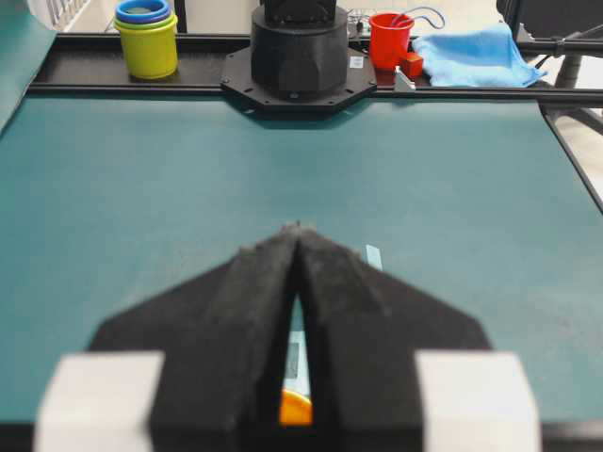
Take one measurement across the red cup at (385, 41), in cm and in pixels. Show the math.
Physical span ~ 6.0 cm
Edges: (370, 41), (408, 41)
Span in the image = 408 - 370 = 38 px
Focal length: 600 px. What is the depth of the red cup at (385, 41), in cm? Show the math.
Distance = focal length * physical span / span in the image = 600 * 6.0 / 38 = 94.7 cm
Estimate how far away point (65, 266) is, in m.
0.544
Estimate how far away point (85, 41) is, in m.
1.081
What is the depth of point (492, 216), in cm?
63.8
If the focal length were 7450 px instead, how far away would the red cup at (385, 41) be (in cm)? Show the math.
Distance = focal length * physical span / span in the image = 7450 * 6.0 / 38 = 1176.3 cm
